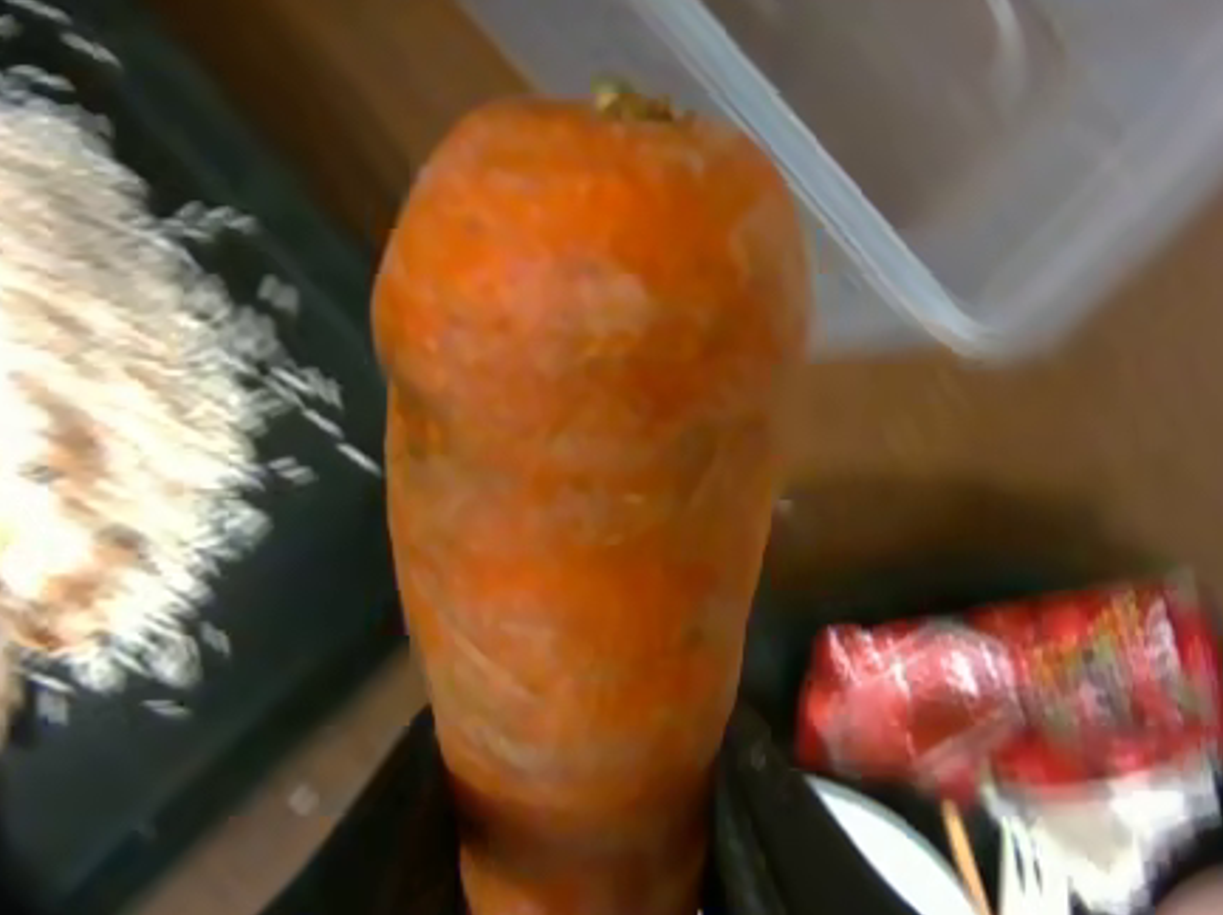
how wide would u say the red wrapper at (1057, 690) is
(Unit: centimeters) 5.4 cm
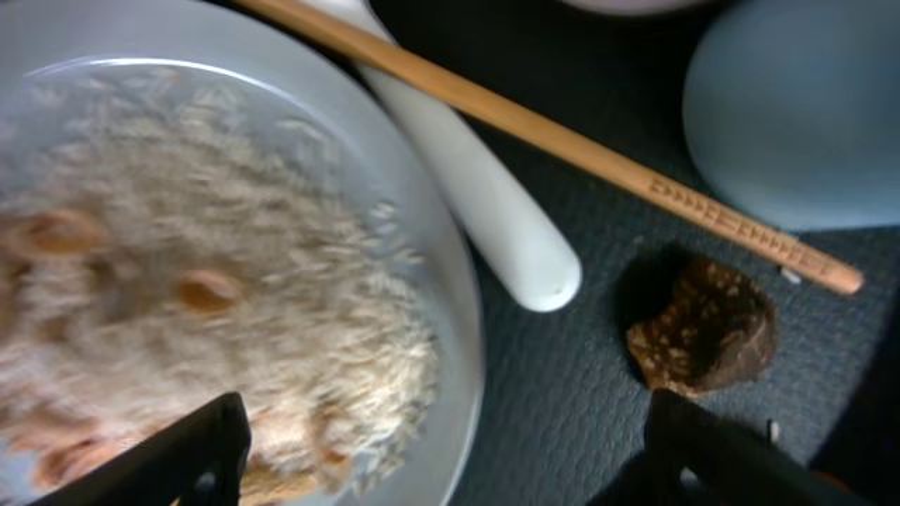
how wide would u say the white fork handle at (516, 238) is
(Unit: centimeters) 1.8 cm
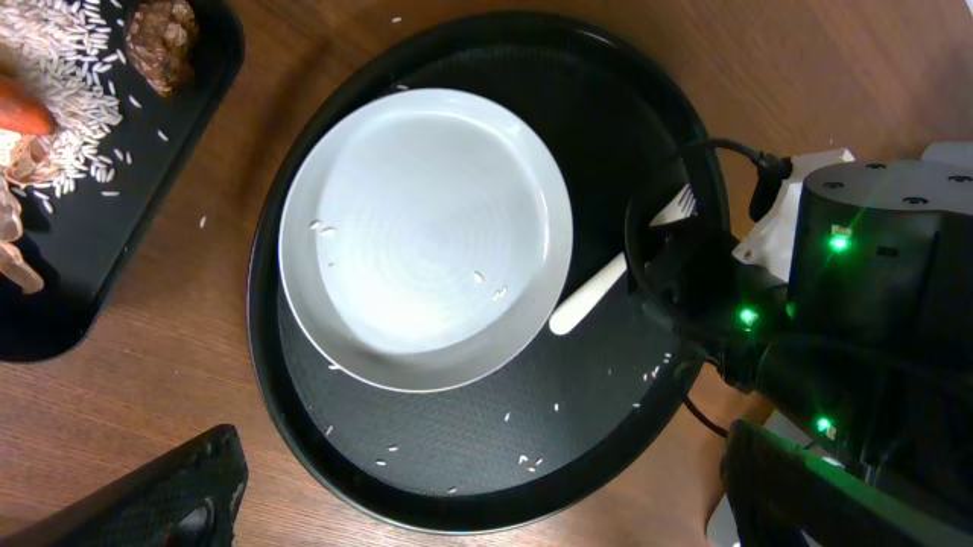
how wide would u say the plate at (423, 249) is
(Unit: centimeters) 18.9 cm
